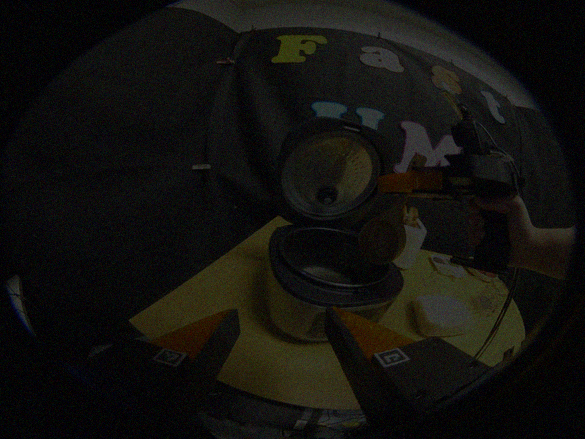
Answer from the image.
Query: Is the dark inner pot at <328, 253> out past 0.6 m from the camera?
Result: Nope.
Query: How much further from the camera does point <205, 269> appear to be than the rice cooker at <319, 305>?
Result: 0.217 m.
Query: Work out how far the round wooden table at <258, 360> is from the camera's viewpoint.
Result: 0.229 m.
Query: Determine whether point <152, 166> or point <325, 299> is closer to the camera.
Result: Point <325, 299>.
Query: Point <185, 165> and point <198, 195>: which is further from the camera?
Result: Point <198, 195>.
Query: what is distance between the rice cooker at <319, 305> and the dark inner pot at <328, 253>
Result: 0.228 m.
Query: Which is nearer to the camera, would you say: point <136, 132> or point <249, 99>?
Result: Point <136, 132>.
